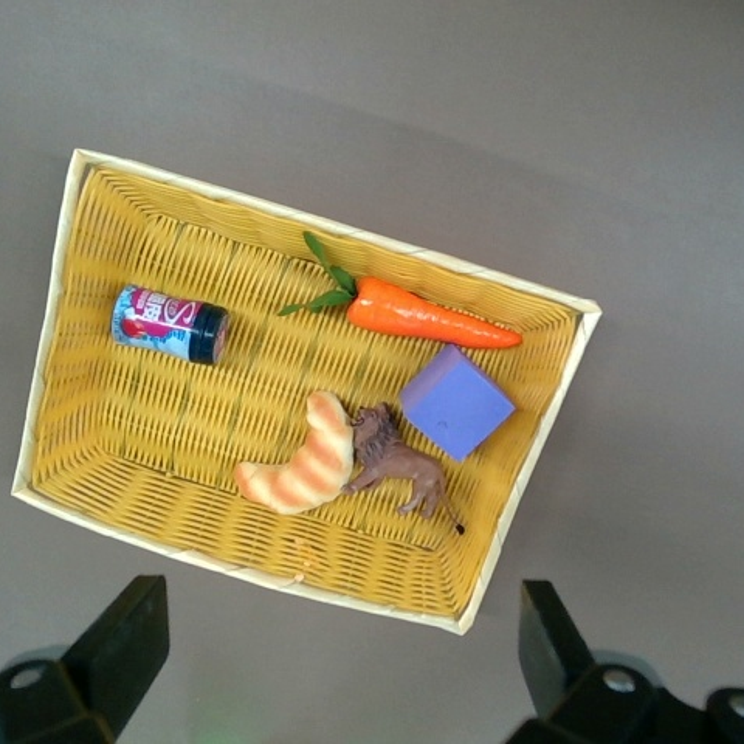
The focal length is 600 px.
Q1. Which way should you move, and how far in each direction, so you point directly at the carrot at <380, 306> in centimetres? No need to be exact.
A1. right: 1 cm and up: 8 cm

Q2. If the end effector should aim straight at the bottle at <188, 329>, what in-plane move is needed in centimetres? No need to be exact.
A2. left: 14 cm and up: 6 cm

Q3. Give the along-axis distance from the fingertip plane to the carrot at <380, 306>. I need it in centimetres. No need to be exact.
A3. 31 cm

